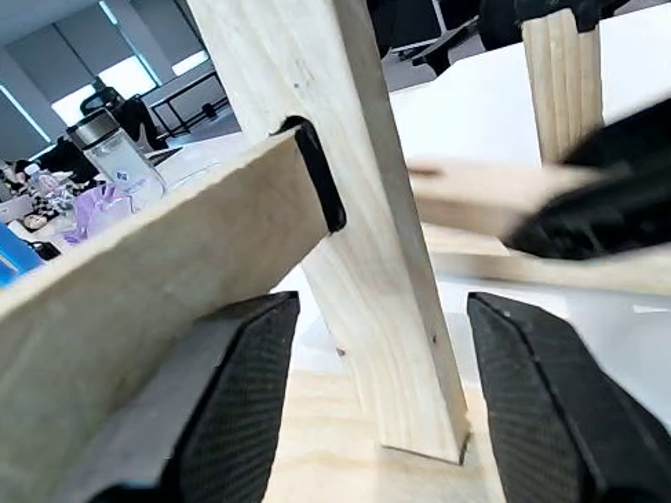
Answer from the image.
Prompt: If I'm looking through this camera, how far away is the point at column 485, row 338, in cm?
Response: 8.5 centimetres

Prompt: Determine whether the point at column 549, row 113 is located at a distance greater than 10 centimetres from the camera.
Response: yes

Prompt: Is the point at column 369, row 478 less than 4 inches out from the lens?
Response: no

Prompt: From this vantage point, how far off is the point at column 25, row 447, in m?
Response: 0.060 metres

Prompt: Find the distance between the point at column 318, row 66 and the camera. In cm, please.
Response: 9.9 centimetres

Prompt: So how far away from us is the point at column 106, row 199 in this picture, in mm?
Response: 644 millimetres

